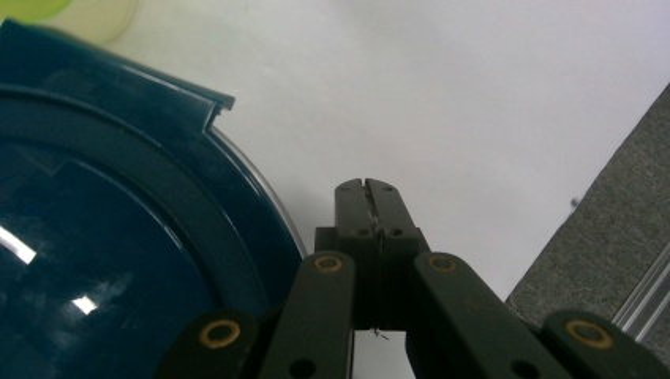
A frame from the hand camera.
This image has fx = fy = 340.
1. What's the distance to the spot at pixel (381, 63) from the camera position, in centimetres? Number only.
15.3
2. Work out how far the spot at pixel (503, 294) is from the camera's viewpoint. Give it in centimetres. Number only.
15.0
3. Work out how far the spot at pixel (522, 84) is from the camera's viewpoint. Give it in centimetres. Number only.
15.8
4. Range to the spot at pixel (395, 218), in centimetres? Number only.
8.8
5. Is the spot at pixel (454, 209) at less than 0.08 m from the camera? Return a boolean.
False
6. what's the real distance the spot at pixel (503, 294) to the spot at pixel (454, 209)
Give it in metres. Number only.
0.043
